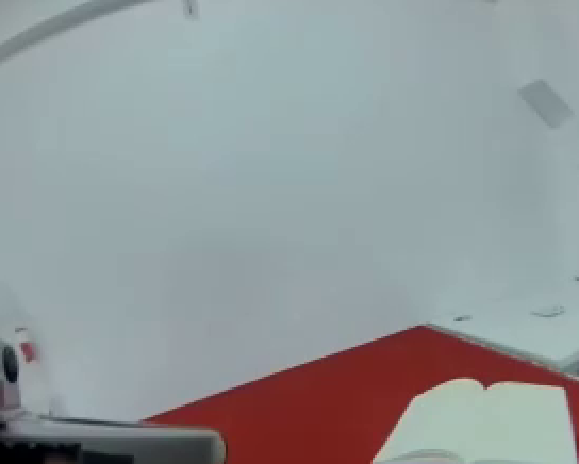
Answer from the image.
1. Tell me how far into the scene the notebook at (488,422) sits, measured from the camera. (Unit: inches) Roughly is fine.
14 inches
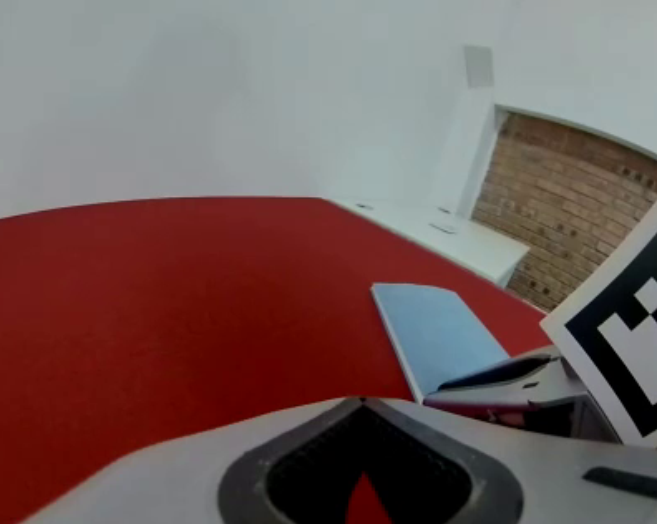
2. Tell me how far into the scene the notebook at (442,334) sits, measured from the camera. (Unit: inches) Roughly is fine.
11 inches
